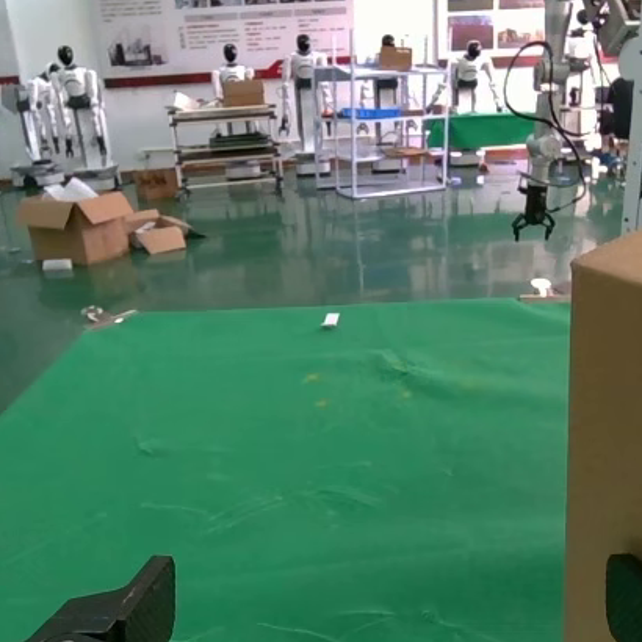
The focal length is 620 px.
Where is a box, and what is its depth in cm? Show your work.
Position in the image: (83, 232)
Endpoints: (73, 203), (77, 264)
Size in pixels = sqrt((77 - 73)^2 + (264 - 203)^2) = 61 px
Physical size ≈ 37.8 cm
Depth = focal length * physical size / size in pixels = 620 * 37.8 / 61 = 384.2 cm
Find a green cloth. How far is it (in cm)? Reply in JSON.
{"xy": [351, 486], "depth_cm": 54.5}
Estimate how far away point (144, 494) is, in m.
0.554
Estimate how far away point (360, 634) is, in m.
0.400
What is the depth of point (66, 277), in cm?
374.4
